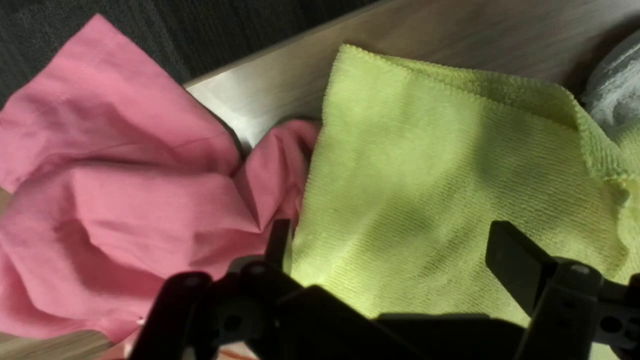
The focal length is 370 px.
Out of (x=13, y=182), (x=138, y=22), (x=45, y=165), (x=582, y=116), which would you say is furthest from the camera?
(x=138, y=22)

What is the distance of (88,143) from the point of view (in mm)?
178

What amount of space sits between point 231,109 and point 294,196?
2.28 inches

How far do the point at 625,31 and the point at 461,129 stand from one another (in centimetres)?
9.6

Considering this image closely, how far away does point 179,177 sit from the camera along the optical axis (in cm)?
17.0

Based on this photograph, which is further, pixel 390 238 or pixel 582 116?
pixel 390 238

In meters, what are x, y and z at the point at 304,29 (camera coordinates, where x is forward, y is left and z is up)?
(0.858, 0.041, 0.358)

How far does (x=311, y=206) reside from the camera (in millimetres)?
172

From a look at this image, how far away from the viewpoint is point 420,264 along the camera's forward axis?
187mm

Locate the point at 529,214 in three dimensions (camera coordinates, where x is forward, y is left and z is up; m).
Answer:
(0.172, -0.098, -0.015)

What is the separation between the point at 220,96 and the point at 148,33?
2.713ft

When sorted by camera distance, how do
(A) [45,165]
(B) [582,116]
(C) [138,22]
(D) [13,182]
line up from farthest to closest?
(C) [138,22] > (D) [13,182] > (A) [45,165] > (B) [582,116]

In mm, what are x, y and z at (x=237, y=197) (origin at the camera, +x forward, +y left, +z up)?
(182, 42, -8)

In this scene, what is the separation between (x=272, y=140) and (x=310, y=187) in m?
0.033

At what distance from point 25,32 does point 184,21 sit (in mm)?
386

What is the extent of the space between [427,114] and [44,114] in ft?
0.616

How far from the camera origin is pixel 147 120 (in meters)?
0.191

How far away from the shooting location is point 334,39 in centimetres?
18.5

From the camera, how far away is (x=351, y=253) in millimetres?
186

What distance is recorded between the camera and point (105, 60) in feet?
0.609

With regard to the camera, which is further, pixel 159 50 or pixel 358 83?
pixel 159 50

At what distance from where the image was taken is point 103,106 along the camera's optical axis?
0.618 ft
